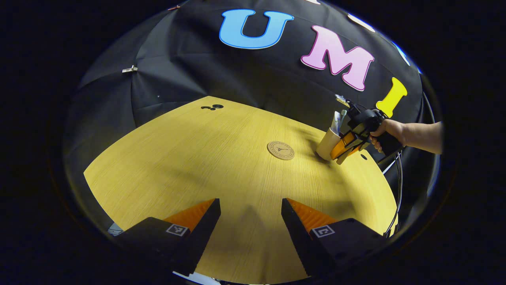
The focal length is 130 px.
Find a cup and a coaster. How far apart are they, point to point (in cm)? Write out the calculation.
Cup: at (328, 144), depth ≈ 36.0 cm
Coaster: at (280, 150), depth ≈ 37.8 cm
Difference in the image plane ≈ 16.1 cm
Depth difference = 37.8 - 36.0 = 1.8 cm
Total distance = √(difference in the image plane² + depth difference²) = √(16.1² + 1.8²) = 16.2 cm
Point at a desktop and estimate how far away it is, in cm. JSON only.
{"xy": [205, 158], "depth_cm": 27.4}
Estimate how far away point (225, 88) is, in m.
0.568
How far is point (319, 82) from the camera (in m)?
0.458
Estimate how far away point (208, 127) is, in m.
0.380
